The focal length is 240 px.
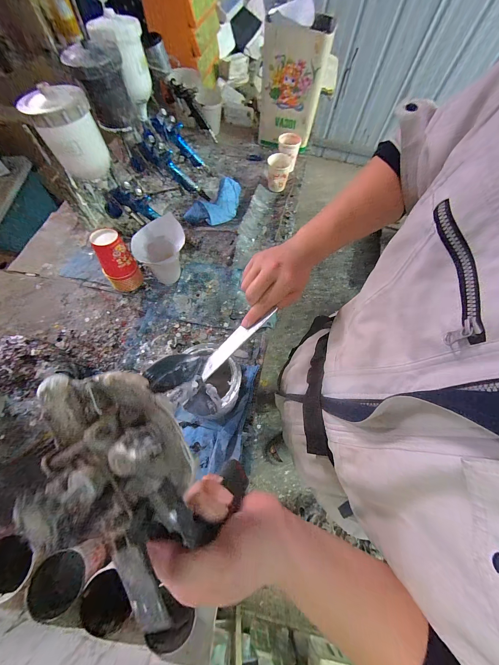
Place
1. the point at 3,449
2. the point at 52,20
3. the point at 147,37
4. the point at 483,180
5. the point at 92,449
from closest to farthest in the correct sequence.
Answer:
the point at 92,449, the point at 483,180, the point at 3,449, the point at 52,20, the point at 147,37

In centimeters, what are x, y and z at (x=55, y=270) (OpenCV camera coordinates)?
(-46.6, -14.9, 58.4)

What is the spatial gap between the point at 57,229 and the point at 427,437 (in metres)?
0.86

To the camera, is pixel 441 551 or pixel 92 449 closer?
pixel 92 449

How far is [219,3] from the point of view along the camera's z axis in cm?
95.7

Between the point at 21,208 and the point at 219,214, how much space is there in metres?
1.08

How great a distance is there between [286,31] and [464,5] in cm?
105.1

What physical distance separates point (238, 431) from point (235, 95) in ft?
4.02

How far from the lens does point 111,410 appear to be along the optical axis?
0.586 ft

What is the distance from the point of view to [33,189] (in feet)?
3.60

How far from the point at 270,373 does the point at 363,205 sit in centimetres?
121.1

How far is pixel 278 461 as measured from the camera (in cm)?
126.3

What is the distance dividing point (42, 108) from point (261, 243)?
46.5 centimetres

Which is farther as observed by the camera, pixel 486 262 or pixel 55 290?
pixel 55 290

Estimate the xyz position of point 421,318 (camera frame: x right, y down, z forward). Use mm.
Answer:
(167, -14, 232)

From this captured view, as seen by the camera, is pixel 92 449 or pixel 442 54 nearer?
pixel 92 449

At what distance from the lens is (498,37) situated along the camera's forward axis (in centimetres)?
108.2

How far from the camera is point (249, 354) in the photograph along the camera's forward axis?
0.54m

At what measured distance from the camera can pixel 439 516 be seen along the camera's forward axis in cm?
18.9

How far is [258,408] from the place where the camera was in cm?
137.9

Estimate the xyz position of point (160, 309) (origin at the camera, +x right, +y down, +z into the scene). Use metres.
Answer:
(-0.209, -0.054, 0.569)

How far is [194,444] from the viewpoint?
1.531 ft

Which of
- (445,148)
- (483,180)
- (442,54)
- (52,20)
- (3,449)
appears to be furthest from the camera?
(442,54)
